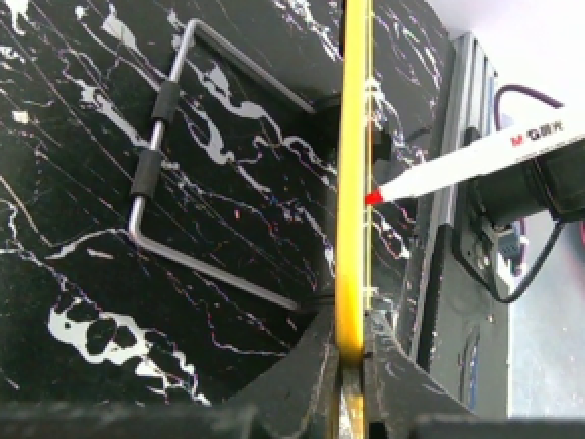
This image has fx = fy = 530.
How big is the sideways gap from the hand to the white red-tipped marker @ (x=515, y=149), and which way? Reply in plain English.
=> Should be 4.6 cm right.
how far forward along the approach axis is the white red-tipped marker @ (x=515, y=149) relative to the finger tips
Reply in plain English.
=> Around 3.5 cm forward.
